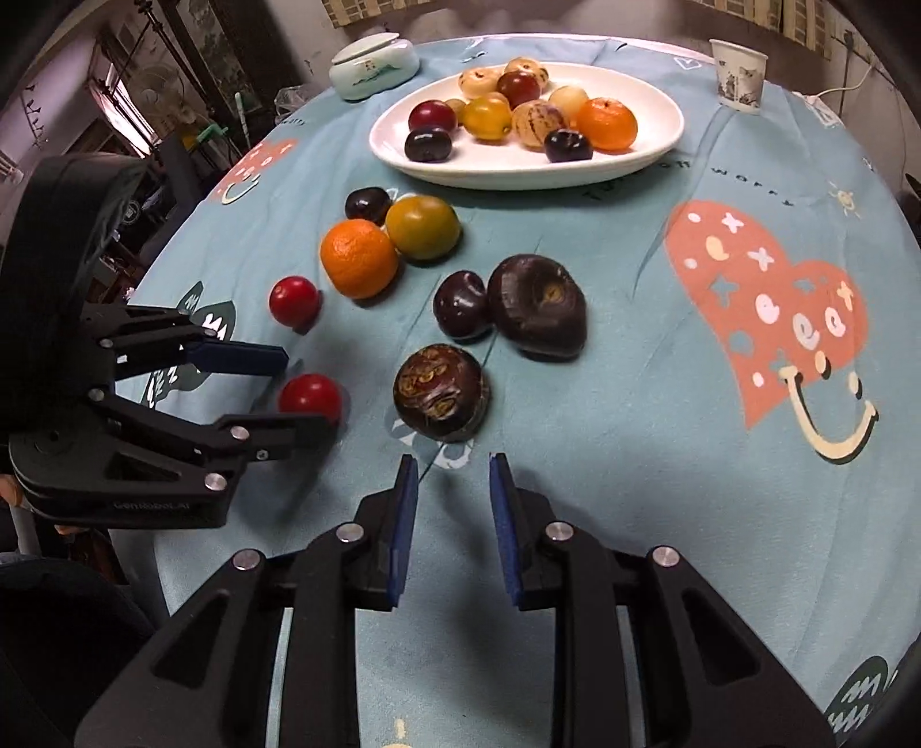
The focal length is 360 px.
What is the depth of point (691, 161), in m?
0.18
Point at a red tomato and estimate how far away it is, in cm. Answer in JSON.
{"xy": [310, 394], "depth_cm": 15.4}
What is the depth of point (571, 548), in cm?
6.9
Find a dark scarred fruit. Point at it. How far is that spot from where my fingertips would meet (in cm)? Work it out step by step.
Where the fingertips would meet: at (458, 473), depth ≈ 12.9 cm
Dark scarred fruit: at (441, 391), depth ≈ 13.7 cm
Forward = object depth - fingertip depth = 13.7 - 12.9 = 0.8 cm
Right of the fingertips ≈ -0.7 cm
Down from the fingertips ≈ -3.0 cm
Distance = √(forward² + right² + down²) = √(0.8² + (-0.7)² + (-3.0)²) = 3.2 cm
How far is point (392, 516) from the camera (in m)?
0.09
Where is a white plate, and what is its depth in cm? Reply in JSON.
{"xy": [650, 155], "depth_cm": 15.1}
